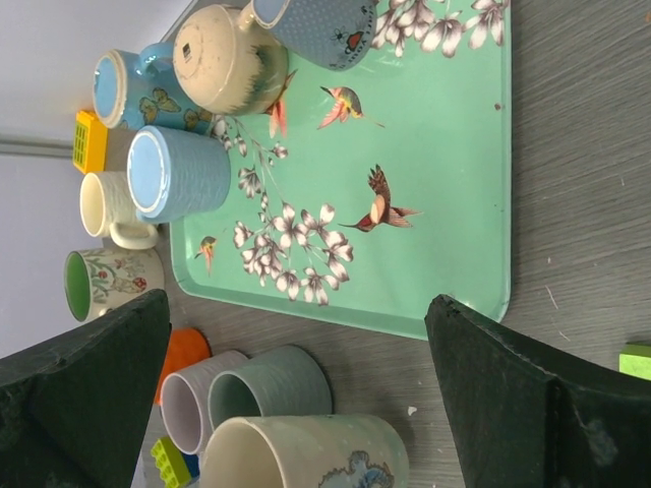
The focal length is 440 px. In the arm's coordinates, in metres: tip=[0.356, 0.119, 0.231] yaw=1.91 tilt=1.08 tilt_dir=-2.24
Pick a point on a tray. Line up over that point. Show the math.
Tray: at (435, 96)
Where the gripper would land: (524, 267)
Offset right in the image ≈ -0.062 m
Offset up in the image ≈ 0.129 m
Image right, in the arm's axes = (cos(yaw), sin(yaw)) = (cos(1.91), sin(1.91)) = (-0.333, 0.943)
Image up, in the arm's axes = (-sin(yaw), cos(yaw)) = (-0.943, -0.333)
Move = offset right × image right + offset up × image up = -0.062 × (-0.333, 0.943) + 0.129 × (-0.943, -0.333) = (-0.101, -0.101) m
New position = tip + move = (0.356, 0.119) + (-0.101, -0.101) = (0.255, 0.018) m
Length of the move = √((-0.101)² + (-0.101)²) = 0.143 m
Lined up before moving (within 0.02 m)? 0.143 ≥ 0.02, so no
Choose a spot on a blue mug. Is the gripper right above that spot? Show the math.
Blue mug: at (138, 96)
Where the gripper would land: (524, 267)
Offset right in the image ≈ -0.352 m
Offset up in the image ≈ 0.172 m
Image right, in the arm's axes = (cos(yaw), sin(yaw)) = (cos(1.91), sin(1.91)) = (-0.333, 0.943)
Image up, in the arm's axes = (-sin(yaw), cos(yaw)) = (-0.943, -0.333)
Move = offset right × image right + offset up × image up = -0.352 × (-0.333, 0.943) + 0.172 × (-0.943, -0.333) = (-0.045, -0.389) m
New position = tip + move = (0.356, 0.119) + (-0.045, -0.389) = (0.311, -0.270) m
Length of the move = √((-0.045)² + (-0.389)²) = 0.392 m
Lined up (within 0.02 m)? 0.392 ≥ 0.02, so no
